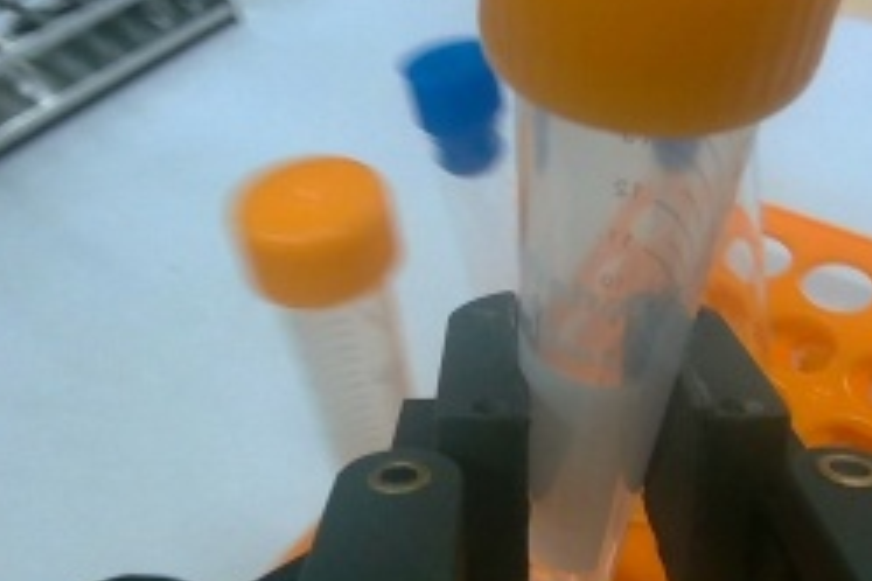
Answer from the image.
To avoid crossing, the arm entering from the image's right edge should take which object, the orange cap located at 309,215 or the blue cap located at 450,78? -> the blue cap
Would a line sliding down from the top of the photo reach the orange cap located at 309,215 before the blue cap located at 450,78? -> no
